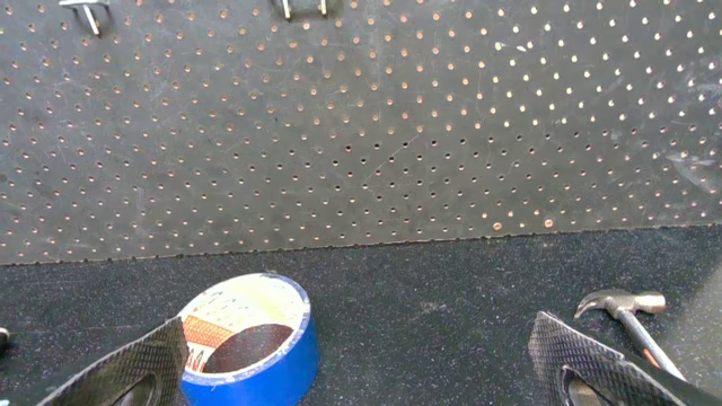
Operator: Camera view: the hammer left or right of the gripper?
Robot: right
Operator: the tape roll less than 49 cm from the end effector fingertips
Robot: Yes.
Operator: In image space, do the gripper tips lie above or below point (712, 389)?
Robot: Above.
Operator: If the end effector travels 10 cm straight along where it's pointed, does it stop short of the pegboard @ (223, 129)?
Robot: Yes.
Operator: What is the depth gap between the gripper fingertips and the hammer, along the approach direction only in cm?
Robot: 13.5
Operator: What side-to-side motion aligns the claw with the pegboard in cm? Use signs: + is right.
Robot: -12.5
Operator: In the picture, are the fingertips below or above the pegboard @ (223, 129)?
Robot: Below.
